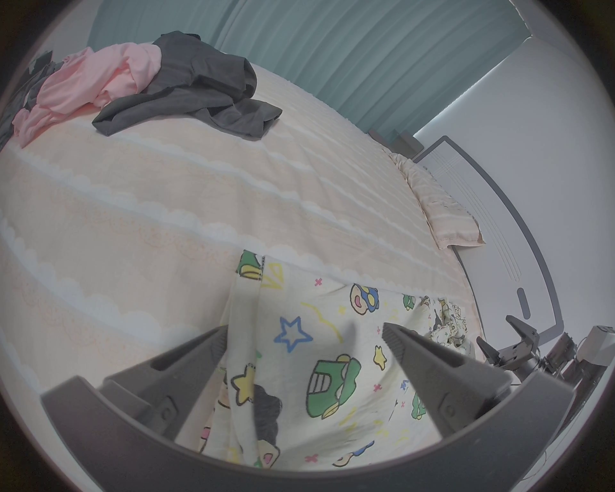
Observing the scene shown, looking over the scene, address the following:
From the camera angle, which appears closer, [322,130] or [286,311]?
[286,311]

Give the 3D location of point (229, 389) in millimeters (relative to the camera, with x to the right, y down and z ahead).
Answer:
(-43, 79, 69)

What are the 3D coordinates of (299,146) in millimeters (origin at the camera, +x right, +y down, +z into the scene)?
(-13, -175, 266)

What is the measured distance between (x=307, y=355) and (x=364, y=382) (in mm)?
63

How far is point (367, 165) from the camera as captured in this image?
0.47 m

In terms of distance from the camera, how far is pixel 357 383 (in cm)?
10.9

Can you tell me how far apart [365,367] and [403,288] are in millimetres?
161

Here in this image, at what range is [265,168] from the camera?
18.8cm

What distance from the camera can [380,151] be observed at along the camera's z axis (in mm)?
835

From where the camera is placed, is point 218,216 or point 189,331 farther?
point 218,216

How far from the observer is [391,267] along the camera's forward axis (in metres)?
0.24

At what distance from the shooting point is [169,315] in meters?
0.08

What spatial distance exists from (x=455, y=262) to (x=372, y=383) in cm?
93.7

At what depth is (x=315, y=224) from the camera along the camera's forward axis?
18.7cm

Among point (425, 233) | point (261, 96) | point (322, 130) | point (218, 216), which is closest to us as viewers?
point (218, 216)

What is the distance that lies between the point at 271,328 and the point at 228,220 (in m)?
0.09

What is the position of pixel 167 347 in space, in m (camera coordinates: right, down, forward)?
(-0.080, 0.058, 0.068)

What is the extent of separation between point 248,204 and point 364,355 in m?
0.17

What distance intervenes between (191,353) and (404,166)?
3.555 feet

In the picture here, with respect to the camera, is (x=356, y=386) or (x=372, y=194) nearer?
(x=356, y=386)

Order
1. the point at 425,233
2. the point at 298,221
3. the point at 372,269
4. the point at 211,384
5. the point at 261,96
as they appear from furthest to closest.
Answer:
the point at 425,233, the point at 261,96, the point at 372,269, the point at 298,221, the point at 211,384

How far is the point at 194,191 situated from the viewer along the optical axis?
123mm

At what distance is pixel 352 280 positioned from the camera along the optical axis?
0.18 m
